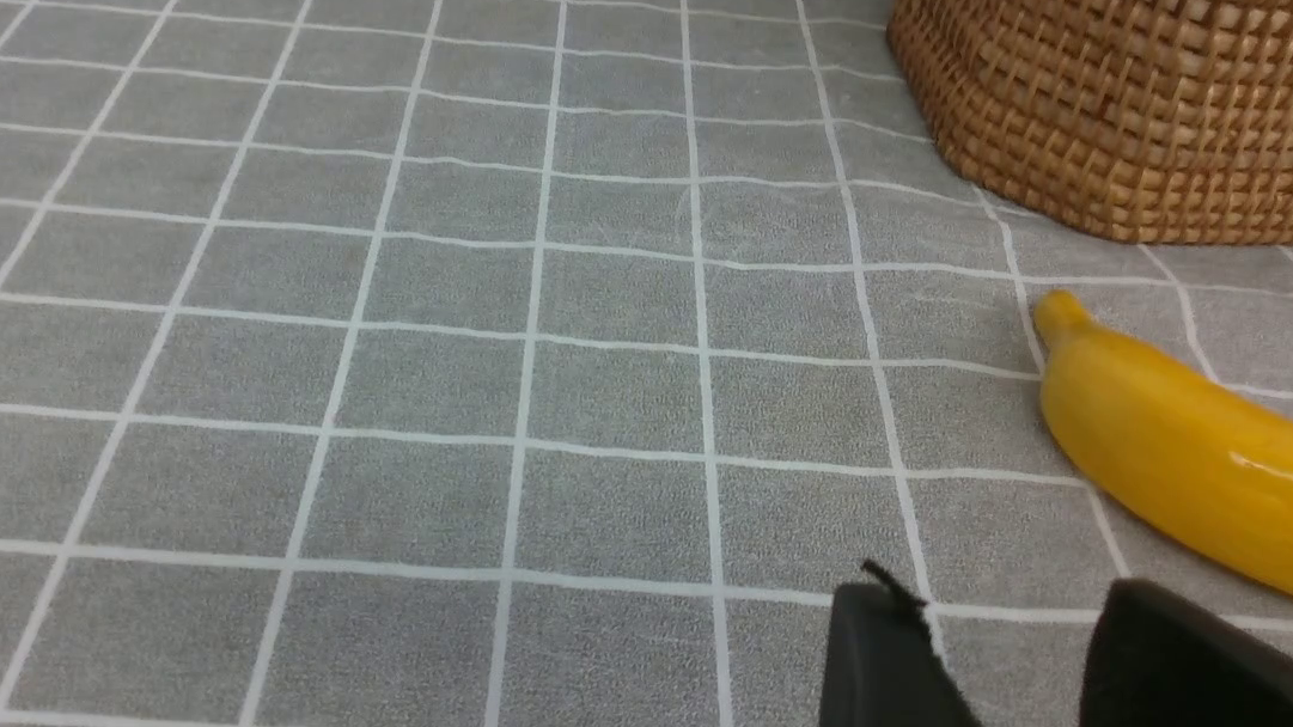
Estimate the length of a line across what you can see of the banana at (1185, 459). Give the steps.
True size ≈ 3.6 cm
Edges: (1150, 526), (1225, 387)
Size in pixels = √((1225 − 1150)² + (526 − 387)²) = 158 px
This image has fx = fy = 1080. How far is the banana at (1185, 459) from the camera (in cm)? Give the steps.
Distance = focal length × true size ÷ size in pixels = 1080 × 3.6 ÷ 158 = 24.6 cm
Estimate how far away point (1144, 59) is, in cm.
30.3
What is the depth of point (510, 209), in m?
0.329
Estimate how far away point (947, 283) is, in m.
0.317
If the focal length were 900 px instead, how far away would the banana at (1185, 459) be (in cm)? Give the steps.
Distance = focal length × true size ÷ size in pixels = 900 × 3.6 ÷ 158 = 20.5 cm
